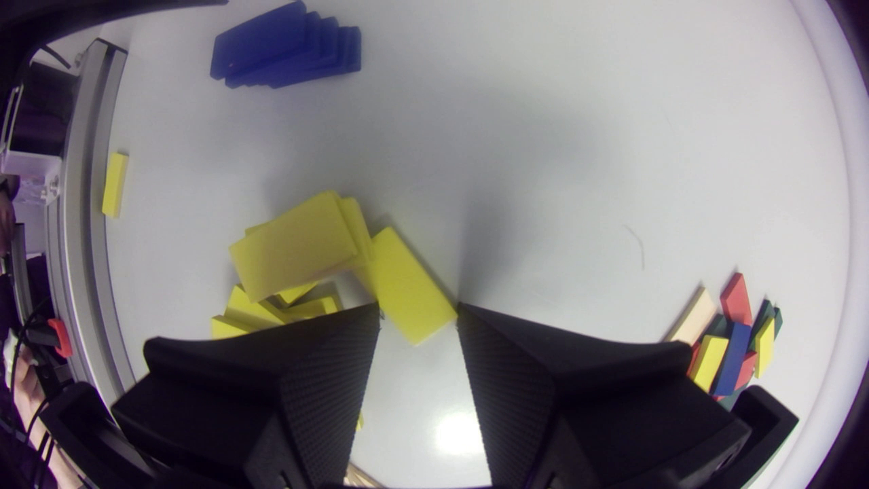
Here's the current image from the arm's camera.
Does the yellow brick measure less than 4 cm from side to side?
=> Yes.
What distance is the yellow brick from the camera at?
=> It's roughly 11.1 cm from the lens.
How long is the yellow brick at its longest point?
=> I'd put the yellow brick at 4.0 cm.
